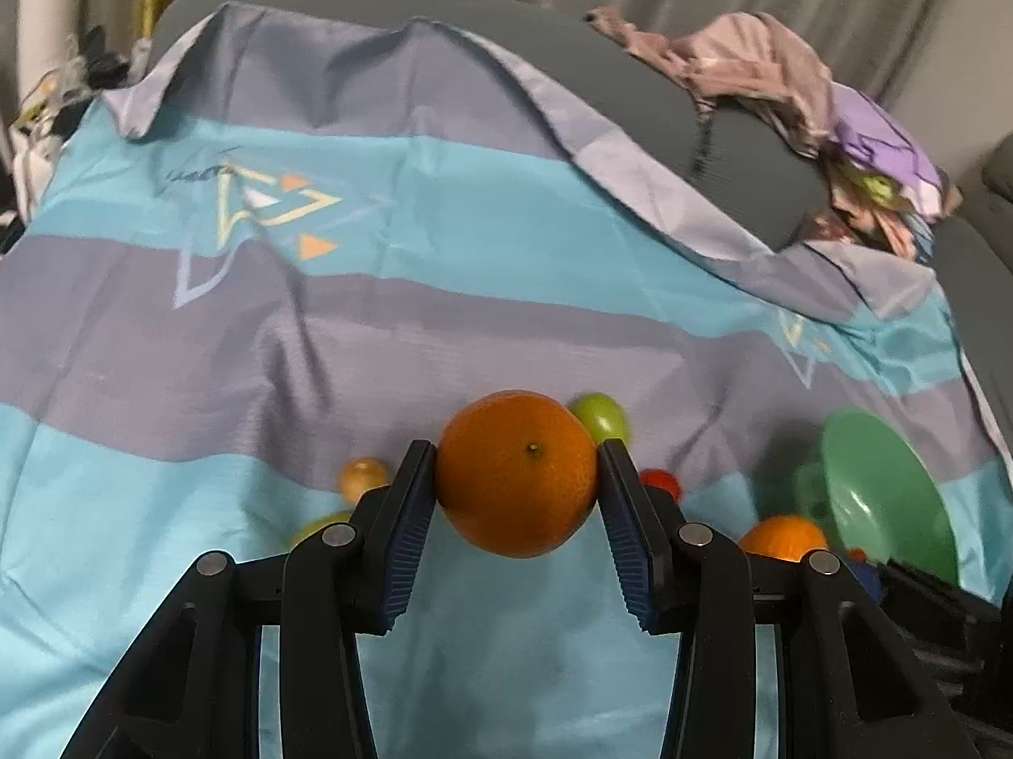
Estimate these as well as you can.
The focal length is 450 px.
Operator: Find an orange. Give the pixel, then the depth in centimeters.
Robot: <515, 473>, 9.9 cm
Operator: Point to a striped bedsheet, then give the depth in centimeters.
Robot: <161, 490>, 16.4 cm
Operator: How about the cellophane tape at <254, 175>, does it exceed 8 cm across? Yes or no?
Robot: I can't tell, because I don't see any cellophane tape.
